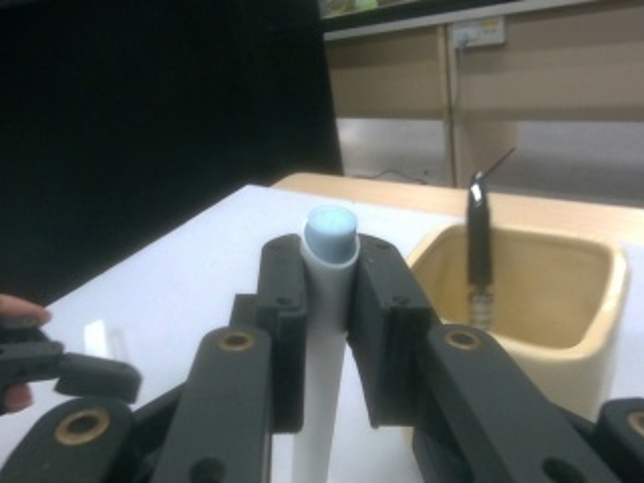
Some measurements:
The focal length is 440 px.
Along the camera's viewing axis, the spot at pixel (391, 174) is 218 cm out.
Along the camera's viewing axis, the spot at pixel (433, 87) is 168 cm out.
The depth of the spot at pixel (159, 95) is 108 cm.
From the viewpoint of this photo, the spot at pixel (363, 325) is 9 cm away.
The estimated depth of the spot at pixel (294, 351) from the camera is 8 cm.
